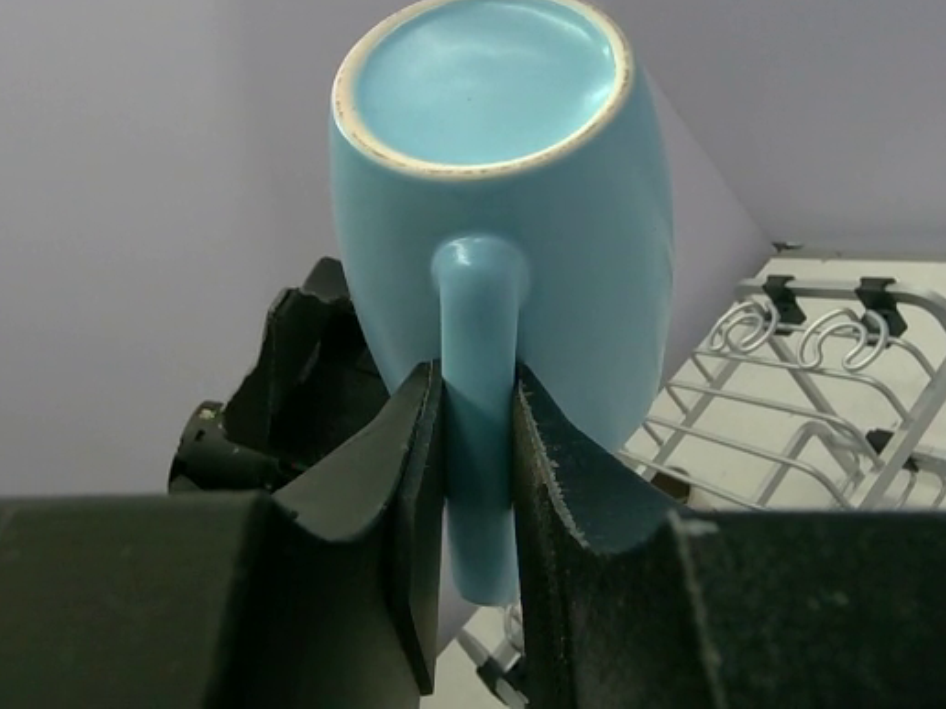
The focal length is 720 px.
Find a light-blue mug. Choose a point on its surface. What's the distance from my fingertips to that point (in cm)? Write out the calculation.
Where the fingertips would meet: at (475, 367), depth ≈ 14.9 cm
Light-blue mug: at (501, 182), depth ≈ 11.6 cm
Ahead = object depth − fingertip depth = 11.6 − 14.9 = -3.3 cm
Right of the fingertips ≈ 0.4 cm
Down from the fingertips ≈ -3.4 cm
Straight-line distance = √(ahead² + right² + down²) = √((-3.3)² + 0.4² + (-3.4)²) = 4.8 cm
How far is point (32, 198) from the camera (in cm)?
70.7
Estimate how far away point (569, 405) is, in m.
0.148
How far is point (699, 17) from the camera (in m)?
0.788
